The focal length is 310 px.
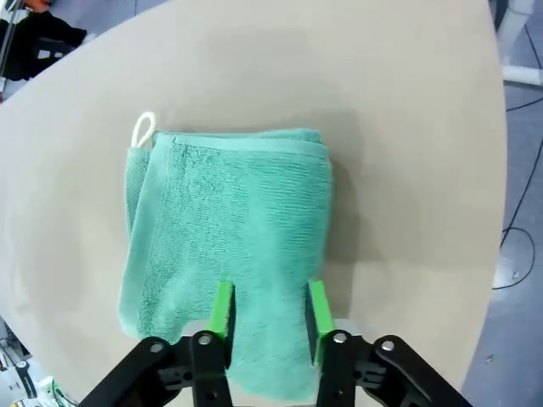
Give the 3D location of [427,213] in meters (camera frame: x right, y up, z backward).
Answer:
(0.093, -0.002, -0.170)

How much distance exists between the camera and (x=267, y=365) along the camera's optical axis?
0.18 m

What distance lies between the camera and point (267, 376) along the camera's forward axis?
0.18m

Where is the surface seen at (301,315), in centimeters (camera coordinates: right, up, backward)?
(1.6, -6.1, -17.0)

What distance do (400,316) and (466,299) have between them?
0.04 meters

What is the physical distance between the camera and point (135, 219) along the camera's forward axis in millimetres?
222

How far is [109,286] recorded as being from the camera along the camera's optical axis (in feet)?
1.00

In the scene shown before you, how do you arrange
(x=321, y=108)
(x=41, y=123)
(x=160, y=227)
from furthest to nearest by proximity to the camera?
(x=41, y=123), (x=160, y=227), (x=321, y=108)

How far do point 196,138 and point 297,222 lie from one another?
0.10m

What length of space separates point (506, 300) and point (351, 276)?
1059 millimetres

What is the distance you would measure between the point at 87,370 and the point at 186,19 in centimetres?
48.4

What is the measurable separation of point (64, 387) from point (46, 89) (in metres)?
0.55

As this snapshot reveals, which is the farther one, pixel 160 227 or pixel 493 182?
pixel 160 227

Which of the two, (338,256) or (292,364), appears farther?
(338,256)

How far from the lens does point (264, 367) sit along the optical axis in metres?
0.18

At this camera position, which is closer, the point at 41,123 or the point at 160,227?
the point at 160,227

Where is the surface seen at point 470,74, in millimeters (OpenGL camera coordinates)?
(122, 84, -149)

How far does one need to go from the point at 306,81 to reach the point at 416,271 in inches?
5.64

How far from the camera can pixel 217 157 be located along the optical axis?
0.653 ft

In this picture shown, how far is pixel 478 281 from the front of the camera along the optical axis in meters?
0.16

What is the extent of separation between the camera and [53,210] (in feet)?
1.18

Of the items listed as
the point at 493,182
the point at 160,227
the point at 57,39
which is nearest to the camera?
the point at 493,182

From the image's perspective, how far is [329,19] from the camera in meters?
0.18
